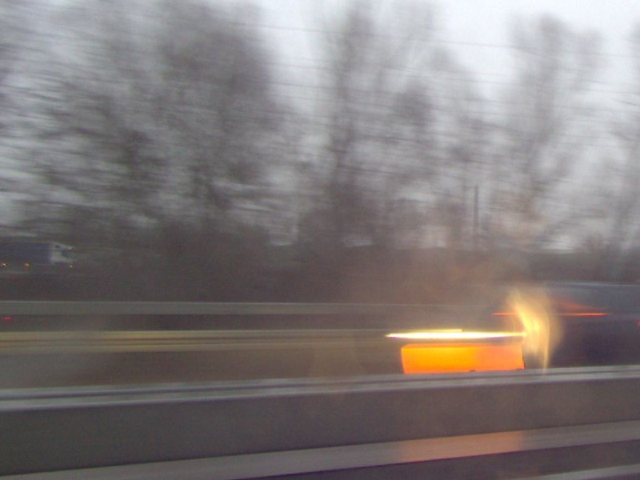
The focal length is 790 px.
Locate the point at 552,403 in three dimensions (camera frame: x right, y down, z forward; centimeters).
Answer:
(89, 60, 290)

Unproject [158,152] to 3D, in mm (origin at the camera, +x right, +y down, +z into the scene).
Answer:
(-3167, -1677, 16875)

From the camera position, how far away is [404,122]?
25.8 m

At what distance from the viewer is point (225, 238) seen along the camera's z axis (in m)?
18.0

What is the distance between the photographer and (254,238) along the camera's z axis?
18.6 m

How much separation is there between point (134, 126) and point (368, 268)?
5.86 metres

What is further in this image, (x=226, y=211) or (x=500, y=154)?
(x=500, y=154)

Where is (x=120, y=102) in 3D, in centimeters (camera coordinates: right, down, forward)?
(-398, -269, 1734)

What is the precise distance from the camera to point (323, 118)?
31.4 meters

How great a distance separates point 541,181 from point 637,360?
26984 mm

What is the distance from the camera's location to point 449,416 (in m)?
2.78

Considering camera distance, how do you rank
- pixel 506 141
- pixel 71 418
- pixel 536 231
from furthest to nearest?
1. pixel 506 141
2. pixel 536 231
3. pixel 71 418

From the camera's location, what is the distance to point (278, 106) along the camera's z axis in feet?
67.7

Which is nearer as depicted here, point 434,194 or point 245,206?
point 245,206

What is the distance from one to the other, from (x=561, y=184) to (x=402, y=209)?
660cm

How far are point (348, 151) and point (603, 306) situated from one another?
865 inches

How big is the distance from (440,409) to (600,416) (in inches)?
29.6

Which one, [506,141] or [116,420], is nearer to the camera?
[116,420]

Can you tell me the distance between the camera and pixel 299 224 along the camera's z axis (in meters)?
19.6

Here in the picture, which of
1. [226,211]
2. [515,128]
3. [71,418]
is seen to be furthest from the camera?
[515,128]

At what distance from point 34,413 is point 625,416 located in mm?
10187

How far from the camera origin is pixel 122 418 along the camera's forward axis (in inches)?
478

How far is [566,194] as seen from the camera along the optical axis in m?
29.1
